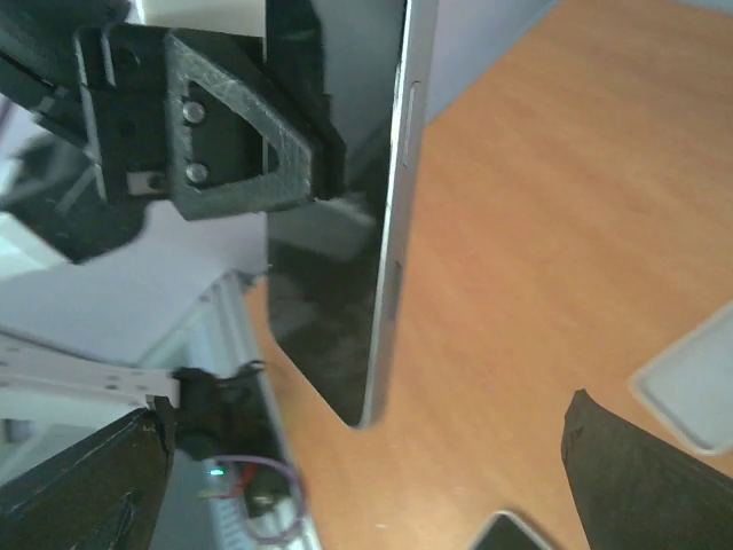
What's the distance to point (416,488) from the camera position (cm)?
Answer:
~44.5cm
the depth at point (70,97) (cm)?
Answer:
~22.5cm
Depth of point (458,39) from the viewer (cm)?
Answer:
~68.1cm
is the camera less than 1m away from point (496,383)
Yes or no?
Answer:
yes
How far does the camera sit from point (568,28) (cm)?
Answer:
~61.1cm
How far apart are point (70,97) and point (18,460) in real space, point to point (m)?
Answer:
~0.762m
